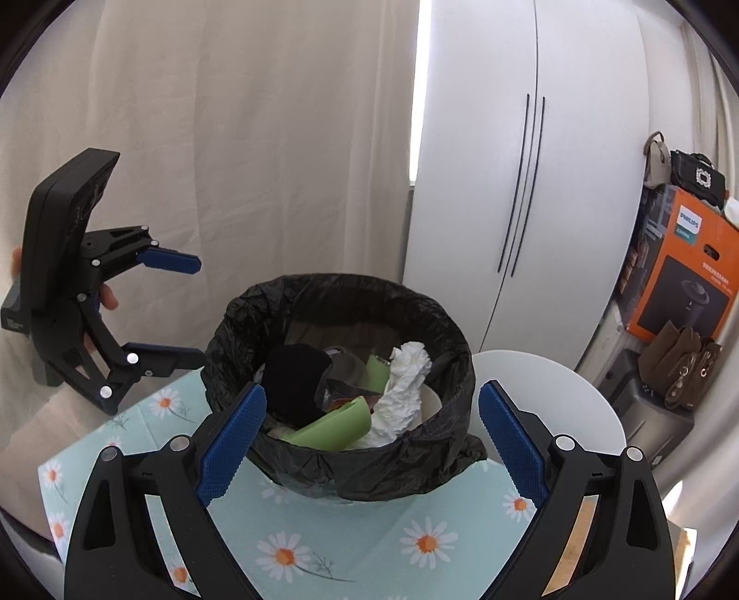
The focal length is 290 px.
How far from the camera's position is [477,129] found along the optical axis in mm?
939

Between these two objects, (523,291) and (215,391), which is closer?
(215,391)

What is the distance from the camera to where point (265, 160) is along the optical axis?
0.605 m

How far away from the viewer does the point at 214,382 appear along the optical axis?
18.9 cm

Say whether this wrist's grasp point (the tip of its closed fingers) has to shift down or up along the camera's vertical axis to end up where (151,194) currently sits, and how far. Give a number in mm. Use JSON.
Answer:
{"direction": "up", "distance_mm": 260}

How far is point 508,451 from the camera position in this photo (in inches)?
3.12

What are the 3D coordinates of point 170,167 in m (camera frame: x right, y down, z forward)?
(-0.401, -0.282, 0.420)

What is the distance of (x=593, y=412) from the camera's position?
0.320 m

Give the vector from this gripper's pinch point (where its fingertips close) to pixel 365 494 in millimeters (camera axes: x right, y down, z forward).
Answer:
(-4, 104, 50)

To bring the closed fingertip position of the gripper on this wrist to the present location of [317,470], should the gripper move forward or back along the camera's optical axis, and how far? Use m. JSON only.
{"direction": "forward", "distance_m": 0.032}

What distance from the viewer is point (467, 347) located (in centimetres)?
24.1

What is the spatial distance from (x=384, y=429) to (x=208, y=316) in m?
0.585

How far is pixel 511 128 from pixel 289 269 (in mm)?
993

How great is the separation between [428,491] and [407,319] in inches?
8.11

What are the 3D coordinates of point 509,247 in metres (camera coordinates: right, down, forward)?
(0.593, -0.250, 1.076)

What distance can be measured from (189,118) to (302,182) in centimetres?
37.6

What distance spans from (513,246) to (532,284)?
18.3 centimetres

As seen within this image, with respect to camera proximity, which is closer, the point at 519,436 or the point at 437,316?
the point at 519,436

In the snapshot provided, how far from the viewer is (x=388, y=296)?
0.340 m

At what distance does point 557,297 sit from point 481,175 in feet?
1.982

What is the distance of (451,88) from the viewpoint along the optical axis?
90.6 cm

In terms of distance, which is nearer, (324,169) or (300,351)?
(300,351)

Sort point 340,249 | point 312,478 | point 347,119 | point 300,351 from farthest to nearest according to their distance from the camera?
point 340,249 > point 347,119 > point 300,351 > point 312,478

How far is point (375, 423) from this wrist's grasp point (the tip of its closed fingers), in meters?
0.137

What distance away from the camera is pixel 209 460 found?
0.062 metres

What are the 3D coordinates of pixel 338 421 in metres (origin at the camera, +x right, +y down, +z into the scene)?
(-0.024, 0.092, 0.213)

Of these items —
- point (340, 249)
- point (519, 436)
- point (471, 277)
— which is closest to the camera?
point (519, 436)
